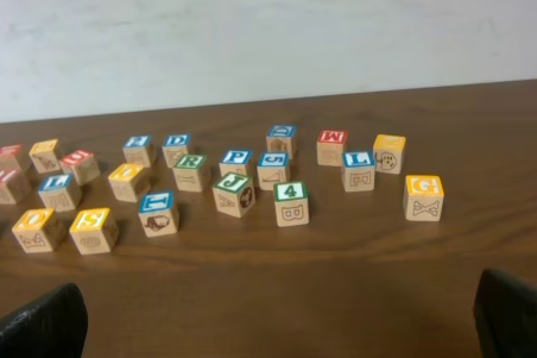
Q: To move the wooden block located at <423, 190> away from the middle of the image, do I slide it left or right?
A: right
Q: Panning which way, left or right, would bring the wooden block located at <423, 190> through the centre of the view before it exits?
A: right
